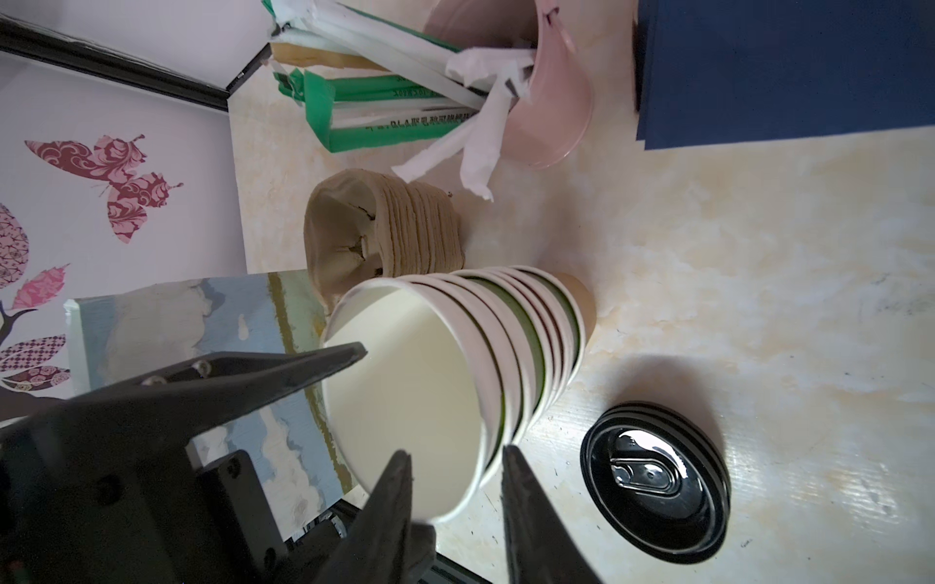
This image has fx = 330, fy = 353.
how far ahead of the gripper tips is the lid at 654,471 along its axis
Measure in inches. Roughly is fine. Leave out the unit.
4
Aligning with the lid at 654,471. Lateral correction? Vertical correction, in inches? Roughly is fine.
6 to the right, 5 down
